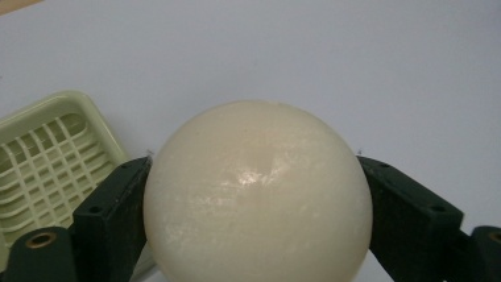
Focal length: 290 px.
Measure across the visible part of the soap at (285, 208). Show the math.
Physical size ≈ 6.2 cm
Opposite edges: (144, 208), (371, 208)
Apparent size = 371 - 144 = 227 px
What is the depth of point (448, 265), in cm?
6.6
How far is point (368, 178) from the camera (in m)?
0.085
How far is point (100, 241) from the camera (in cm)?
6.5
